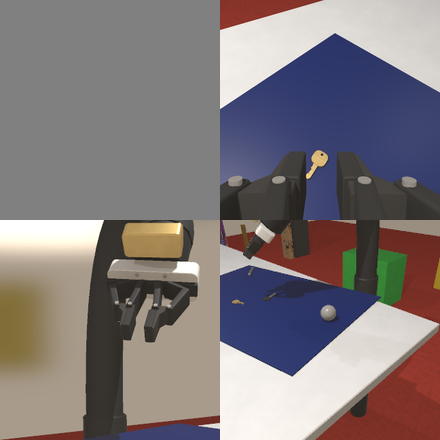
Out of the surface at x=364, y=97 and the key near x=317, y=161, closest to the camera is the key near x=317, y=161.
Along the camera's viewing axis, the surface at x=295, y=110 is 31 cm out.
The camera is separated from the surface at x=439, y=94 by 39 cm.
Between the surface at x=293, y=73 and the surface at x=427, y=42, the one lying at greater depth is the surface at x=427, y=42.
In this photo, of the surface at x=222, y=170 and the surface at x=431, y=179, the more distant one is the surface at x=431, y=179.
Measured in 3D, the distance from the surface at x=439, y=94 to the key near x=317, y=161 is 28 cm.
